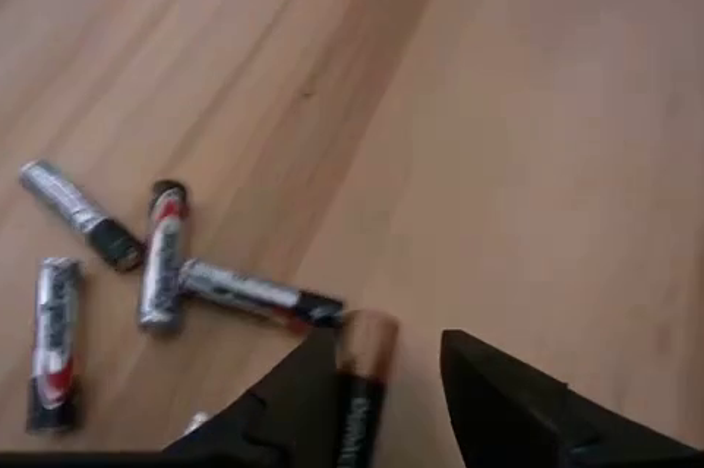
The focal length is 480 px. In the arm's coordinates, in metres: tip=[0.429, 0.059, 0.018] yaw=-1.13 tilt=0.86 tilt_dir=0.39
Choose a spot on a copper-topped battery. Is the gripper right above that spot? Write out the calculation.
Copper-topped battery: at (357, 395)
Spot straight below the gripper: (386, 356)
Gap right in the image ≈ -0.007 m
Gap up in the image ≈ -0.011 m
Image right, in the arm's axes = (cos(yaw), sin(yaw)) = (cos(-1.13), sin(-1.13)) = (0.427, -0.904)
Image up, in the arm's axes = (-sin(yaw), cos(yaw)) = (0.904, 0.427)
Move = gap right × image right + gap up × image up = -0.007 × (0.427, -0.904) + (-0.011) × (0.904, 0.427) = (-0.013, 0.002) m
Target = tip + move = (0.429, 0.059) + (-0.013, 0.002) = (0.416, 0.061) m
Length of the move = √((-0.013)² + 0.002²) = 0.013 m
Lined up (within 0.02 m)? 0.013 < 0.02, so yes
